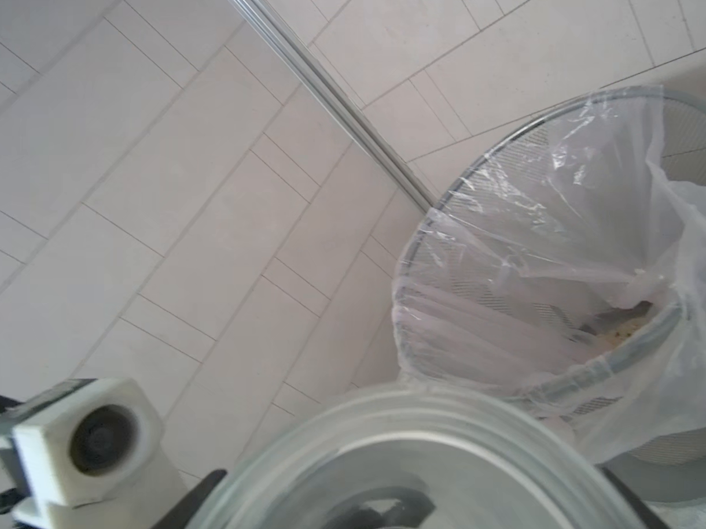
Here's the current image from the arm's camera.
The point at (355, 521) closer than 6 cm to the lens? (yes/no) no
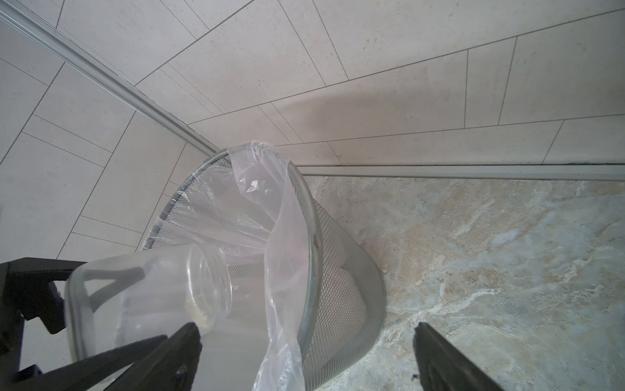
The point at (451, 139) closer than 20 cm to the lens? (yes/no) no
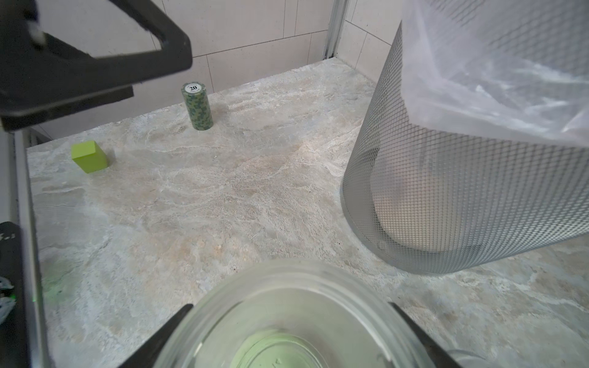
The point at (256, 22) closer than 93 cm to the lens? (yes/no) yes
